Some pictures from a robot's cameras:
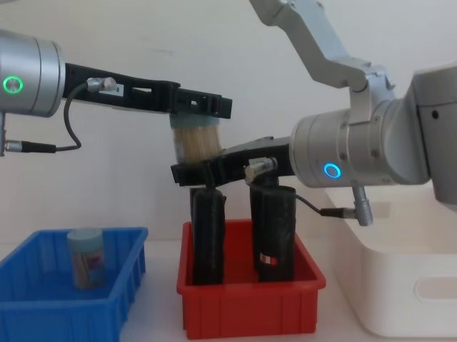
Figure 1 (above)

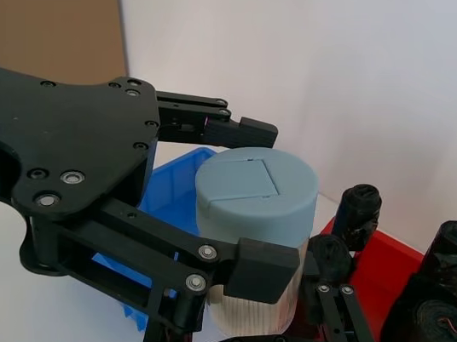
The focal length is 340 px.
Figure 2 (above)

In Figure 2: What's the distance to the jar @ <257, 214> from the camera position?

9.5cm

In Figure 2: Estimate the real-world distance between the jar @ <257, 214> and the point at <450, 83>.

39.0cm

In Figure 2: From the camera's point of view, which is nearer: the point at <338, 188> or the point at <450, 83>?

the point at <450, 83>

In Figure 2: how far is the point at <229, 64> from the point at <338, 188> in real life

28.7cm

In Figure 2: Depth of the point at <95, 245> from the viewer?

9.9cm

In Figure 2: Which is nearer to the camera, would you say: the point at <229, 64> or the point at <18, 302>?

the point at <18, 302>

